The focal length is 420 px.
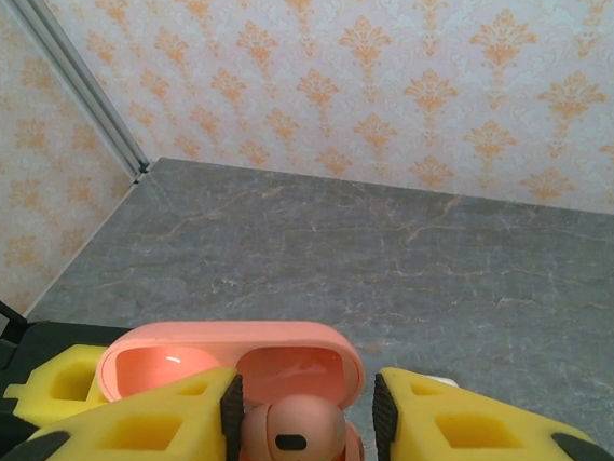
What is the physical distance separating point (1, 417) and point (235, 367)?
5.8cm

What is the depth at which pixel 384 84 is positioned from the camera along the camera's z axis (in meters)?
0.502

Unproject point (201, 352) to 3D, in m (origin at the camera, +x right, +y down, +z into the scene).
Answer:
(-0.024, 0.028, 0.095)

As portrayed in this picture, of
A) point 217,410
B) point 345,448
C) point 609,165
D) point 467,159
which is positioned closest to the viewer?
point 217,410

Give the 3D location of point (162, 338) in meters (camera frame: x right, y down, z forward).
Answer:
(-0.032, 0.024, 0.094)

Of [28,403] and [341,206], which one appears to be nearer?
[28,403]

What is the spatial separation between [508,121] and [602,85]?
3.62 inches

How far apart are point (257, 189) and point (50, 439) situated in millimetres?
636

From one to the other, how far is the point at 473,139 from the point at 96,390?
1.650 ft

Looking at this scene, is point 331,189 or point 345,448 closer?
point 345,448

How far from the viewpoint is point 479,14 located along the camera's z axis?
0.401 m

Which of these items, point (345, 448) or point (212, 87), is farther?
point (212, 87)

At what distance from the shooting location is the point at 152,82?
664 mm

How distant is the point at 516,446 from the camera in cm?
6.1

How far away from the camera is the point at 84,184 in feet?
2.515

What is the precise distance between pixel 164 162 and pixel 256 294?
0.383 metres

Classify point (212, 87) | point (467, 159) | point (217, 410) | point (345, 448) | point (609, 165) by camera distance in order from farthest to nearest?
point (212, 87)
point (467, 159)
point (609, 165)
point (345, 448)
point (217, 410)

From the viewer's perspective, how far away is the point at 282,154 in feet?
2.207

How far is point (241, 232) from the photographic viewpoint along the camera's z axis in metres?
0.634

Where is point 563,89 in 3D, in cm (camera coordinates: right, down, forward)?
(26.0, -14.3, 42.3)

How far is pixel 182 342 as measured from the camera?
9.4cm

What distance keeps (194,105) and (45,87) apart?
0.812 ft

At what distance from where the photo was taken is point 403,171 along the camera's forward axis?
1.956 feet
